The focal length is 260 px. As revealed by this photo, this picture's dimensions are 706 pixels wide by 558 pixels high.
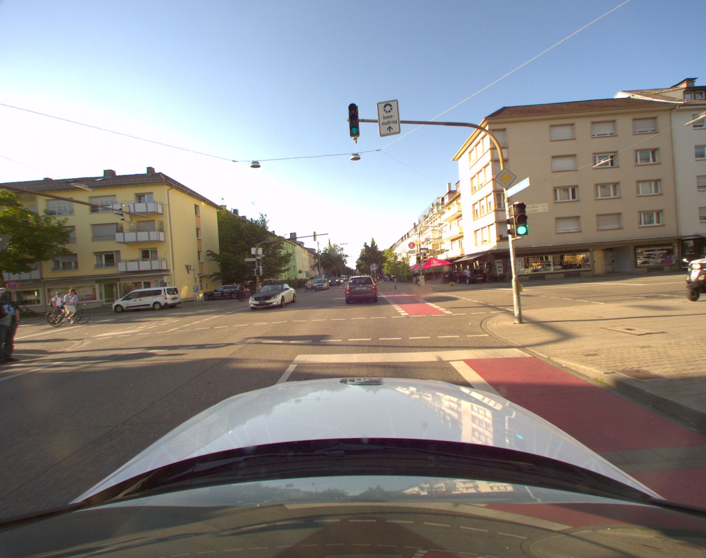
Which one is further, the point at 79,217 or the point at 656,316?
the point at 79,217

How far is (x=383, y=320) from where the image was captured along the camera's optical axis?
8621 mm

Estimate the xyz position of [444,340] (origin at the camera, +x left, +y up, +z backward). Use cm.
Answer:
(-191, -137, -582)

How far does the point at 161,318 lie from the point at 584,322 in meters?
17.9

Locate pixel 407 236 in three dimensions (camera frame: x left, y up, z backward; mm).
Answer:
(-14640, 11928, -78426)

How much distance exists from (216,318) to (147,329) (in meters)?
2.45

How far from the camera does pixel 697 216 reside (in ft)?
77.9

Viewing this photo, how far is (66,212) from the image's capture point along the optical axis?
26.8m

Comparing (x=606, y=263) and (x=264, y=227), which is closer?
(x=606, y=263)

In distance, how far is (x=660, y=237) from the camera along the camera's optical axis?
74.3ft

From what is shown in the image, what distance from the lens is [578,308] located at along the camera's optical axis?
27.5 ft

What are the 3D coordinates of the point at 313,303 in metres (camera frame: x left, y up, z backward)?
(2.62, -1.51, -15.44)

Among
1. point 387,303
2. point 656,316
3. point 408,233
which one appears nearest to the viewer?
point 656,316

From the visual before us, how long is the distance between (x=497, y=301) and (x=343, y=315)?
22.0ft

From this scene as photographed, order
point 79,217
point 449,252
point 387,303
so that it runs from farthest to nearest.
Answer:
point 449,252
point 79,217
point 387,303

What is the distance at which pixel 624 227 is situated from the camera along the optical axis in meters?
23.7

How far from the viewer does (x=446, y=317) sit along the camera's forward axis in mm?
8528

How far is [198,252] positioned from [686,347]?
37.1 metres

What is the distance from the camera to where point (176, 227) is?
1090 inches

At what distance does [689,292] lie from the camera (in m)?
8.22

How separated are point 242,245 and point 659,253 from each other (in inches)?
1641

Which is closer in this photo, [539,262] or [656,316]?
[656,316]

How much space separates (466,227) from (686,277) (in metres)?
22.7
